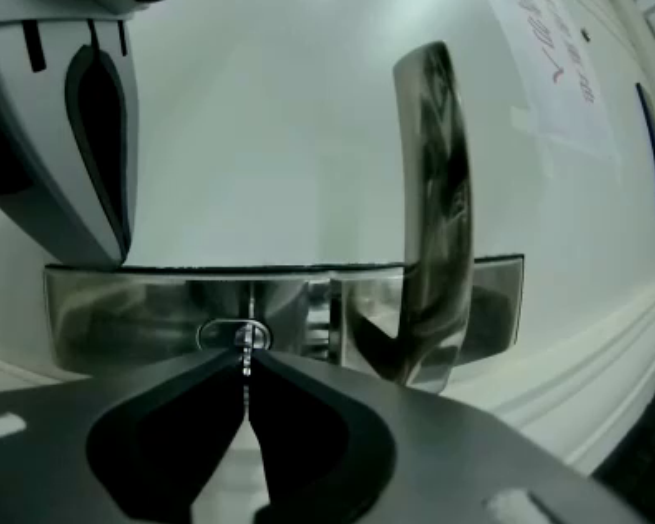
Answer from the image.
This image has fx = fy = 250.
Query: The spot at pixel (186, 216) to the spot at pixel (57, 342), how far (mm)? Use a full sentence.
Result: From the spot at pixel (186, 216) to the spot at pixel (57, 342) it is 123 millimetres.
Query: does the camera sit more than 210 millimetres from the spot at pixel (242, 307)
Result: No
Query: which of the spot at pixel (344, 305) and the spot at pixel (408, 116) does the camera see from farther away
Use a full sentence.
Result: Seen from the camera, of the spot at pixel (344, 305) and the spot at pixel (408, 116) the further one is the spot at pixel (344, 305).
